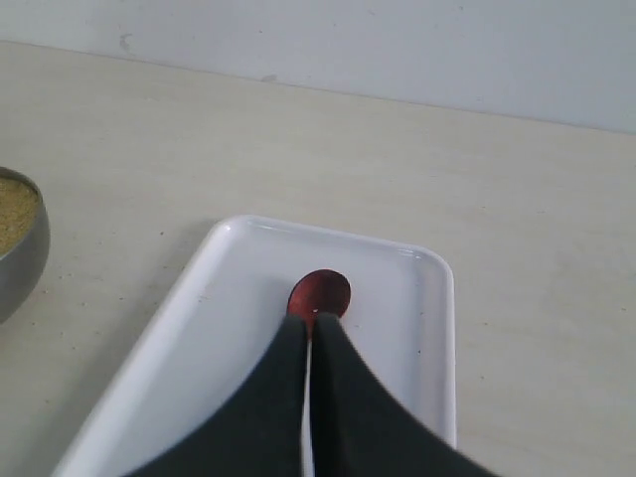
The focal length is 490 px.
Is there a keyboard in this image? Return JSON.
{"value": false}
